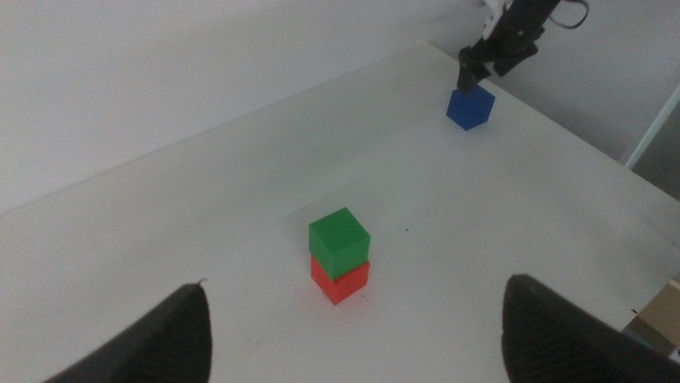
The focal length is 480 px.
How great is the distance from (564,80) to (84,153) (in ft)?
2.80

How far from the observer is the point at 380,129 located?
0.81m

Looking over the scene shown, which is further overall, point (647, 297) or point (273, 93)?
point (273, 93)

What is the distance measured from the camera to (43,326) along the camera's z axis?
557 millimetres

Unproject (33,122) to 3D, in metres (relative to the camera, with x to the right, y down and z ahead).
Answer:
(-0.388, -0.088, 0.614)

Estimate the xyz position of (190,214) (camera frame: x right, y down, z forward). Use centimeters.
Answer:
(-21.0, 3.2, 68.0)

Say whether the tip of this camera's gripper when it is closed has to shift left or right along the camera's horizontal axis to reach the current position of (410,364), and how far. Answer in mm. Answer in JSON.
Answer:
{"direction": "right", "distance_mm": 75}

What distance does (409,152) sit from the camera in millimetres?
772

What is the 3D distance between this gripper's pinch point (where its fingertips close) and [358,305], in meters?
0.48

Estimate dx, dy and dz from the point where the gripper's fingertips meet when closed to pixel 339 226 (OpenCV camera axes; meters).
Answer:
(-0.004, 0.006, 0.407)

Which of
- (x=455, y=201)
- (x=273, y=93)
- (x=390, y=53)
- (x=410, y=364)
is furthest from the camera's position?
(x=390, y=53)

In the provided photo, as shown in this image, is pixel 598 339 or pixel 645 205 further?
pixel 645 205

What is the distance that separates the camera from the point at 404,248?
2.112ft

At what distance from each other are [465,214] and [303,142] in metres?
0.29

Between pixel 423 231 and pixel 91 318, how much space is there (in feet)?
1.40

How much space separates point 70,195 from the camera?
69.7 centimetres

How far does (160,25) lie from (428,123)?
44.1 cm

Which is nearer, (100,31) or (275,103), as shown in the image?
(100,31)

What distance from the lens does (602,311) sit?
588 millimetres

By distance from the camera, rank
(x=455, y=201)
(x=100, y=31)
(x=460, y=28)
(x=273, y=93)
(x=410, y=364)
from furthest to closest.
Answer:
(x=460, y=28)
(x=273, y=93)
(x=455, y=201)
(x=100, y=31)
(x=410, y=364)

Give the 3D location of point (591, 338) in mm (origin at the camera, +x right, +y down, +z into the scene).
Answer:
(44, 26, 85)

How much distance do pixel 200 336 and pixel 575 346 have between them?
0.257ft

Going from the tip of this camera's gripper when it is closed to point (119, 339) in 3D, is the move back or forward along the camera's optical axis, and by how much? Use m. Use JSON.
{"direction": "back", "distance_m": 0.029}

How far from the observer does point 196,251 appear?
2.083 ft

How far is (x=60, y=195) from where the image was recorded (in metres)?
0.70

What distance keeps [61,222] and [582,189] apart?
74.9 cm

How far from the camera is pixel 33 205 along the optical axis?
2.234 ft
